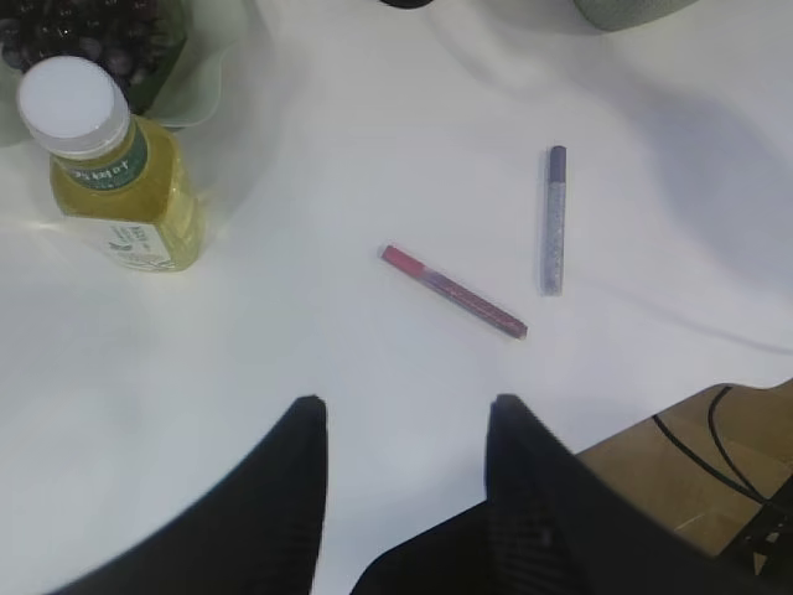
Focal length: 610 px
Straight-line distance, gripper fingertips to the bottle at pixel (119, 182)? 0.242 m
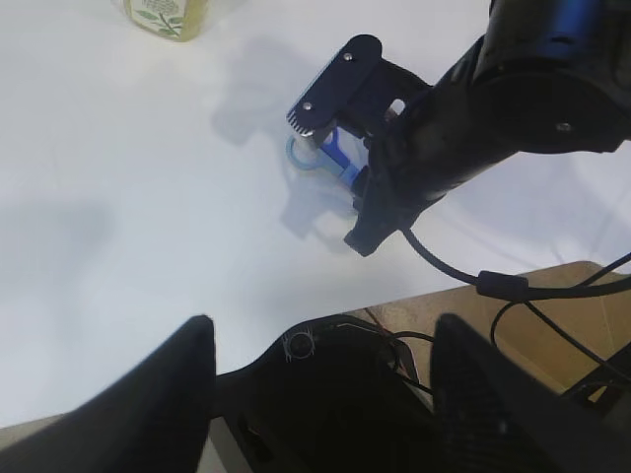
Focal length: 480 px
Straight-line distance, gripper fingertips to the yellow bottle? 0.324 m
